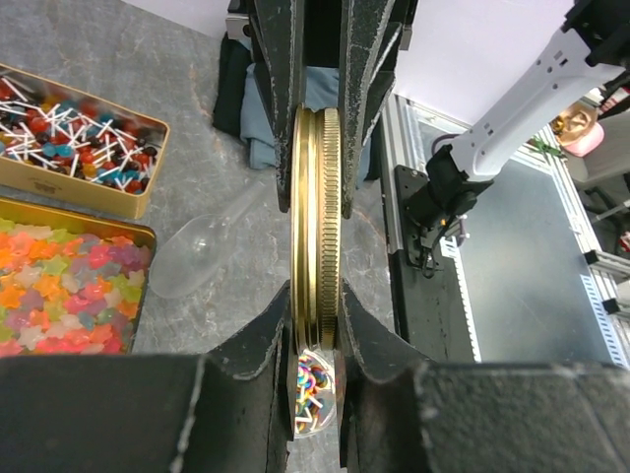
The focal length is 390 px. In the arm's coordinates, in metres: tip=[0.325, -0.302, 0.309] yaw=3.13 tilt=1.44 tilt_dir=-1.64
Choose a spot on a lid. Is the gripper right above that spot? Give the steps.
Lid: at (316, 217)
Going straight down, the gripper lands at: (203, 402)
Gap right in the picture: about -0.019 m (measured in the arm's xy plane; from this camera angle, the point appears right of the landing spot)
Gap up in the picture: about -0.002 m
Picture right, in the arm's axes = (cos(yaw), sin(yaw)) = (cos(3.13), sin(3.13)) = (-1.000, 0.012)
Picture up, in the arm's axes = (-sin(yaw), cos(yaw)) = (-0.012, -1.000)
Move = gap right * picture right + gap up * picture up = -0.019 * (-1.000, 0.012) + (-0.002) * (-0.012, -1.000) = (0.019, 0.002) m
Target = tip + move = (0.325, -0.302) + (0.019, 0.002) = (0.344, -0.300) m
Distance to move = sqrt(0.019^2 + 0.002^2) = 0.019 m
Lined up (within 0.02 m)? 0.019 < 0.02, so yes
